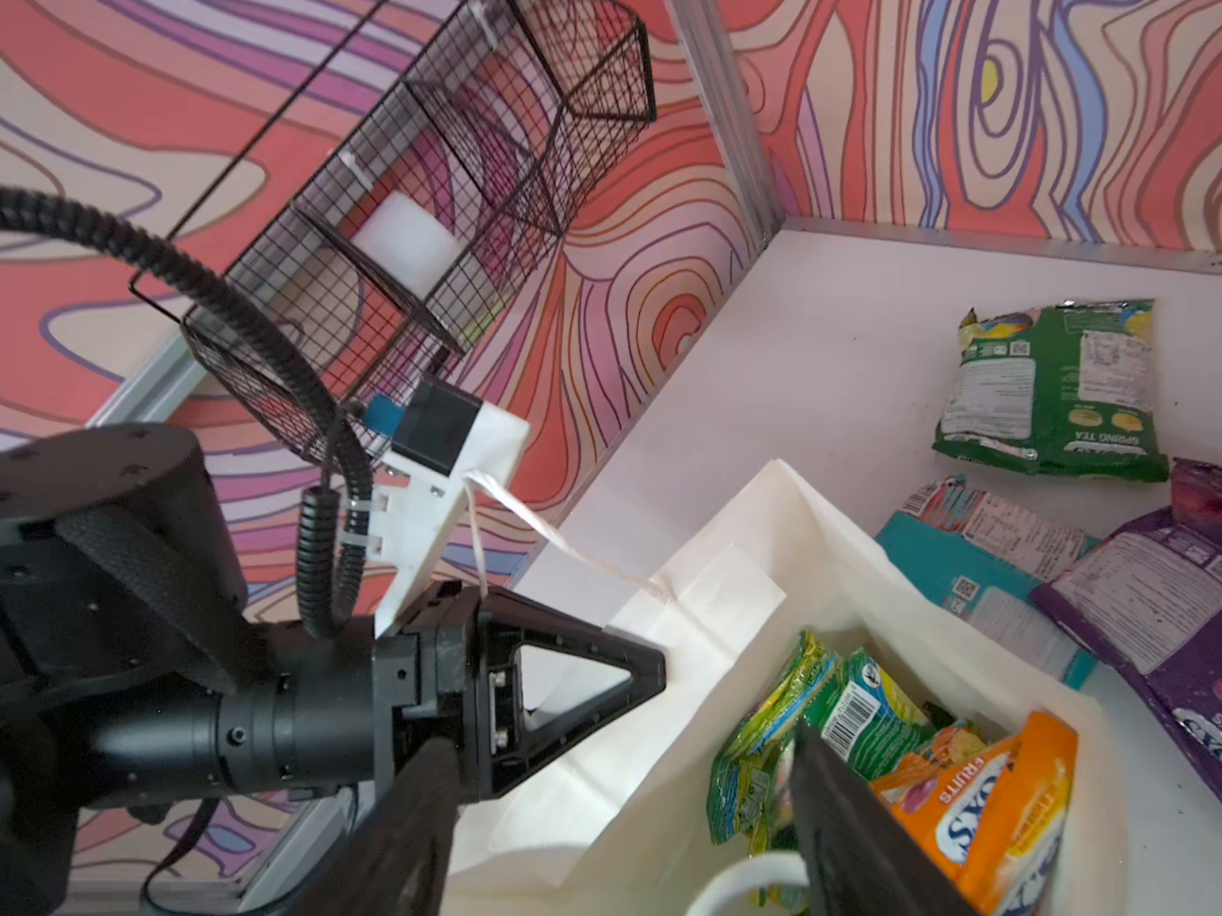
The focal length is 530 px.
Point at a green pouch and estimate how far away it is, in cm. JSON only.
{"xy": [1049, 404], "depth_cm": 39.5}
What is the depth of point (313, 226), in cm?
41.2
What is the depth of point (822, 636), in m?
0.294
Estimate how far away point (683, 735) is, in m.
0.235
